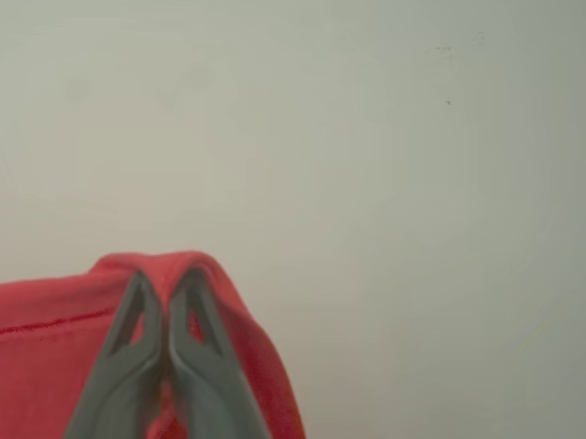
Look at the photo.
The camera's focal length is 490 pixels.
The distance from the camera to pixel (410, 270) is 301 millimetres.
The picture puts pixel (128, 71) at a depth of 302 millimetres.
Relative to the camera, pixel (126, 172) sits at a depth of 310 millimetres.
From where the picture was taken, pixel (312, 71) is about 292 millimetres away.
